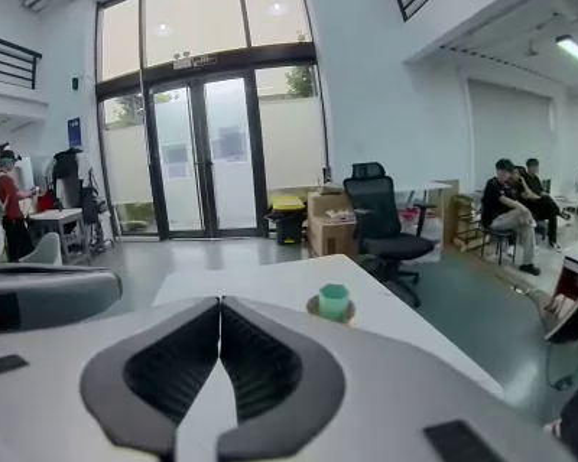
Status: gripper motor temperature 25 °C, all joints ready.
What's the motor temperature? The gripper motor temperature is 25 °C.
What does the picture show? A gripper points at a small green object on a white table in a bright, high-ceilinged room with glass doors, an office chair and several people in the background.
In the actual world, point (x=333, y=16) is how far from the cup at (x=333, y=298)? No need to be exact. about 3.5 m
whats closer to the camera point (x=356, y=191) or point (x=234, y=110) point (x=356, y=191)
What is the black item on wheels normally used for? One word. Sitting
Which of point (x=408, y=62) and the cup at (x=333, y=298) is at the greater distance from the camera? point (x=408, y=62)
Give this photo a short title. Gripper over a white table
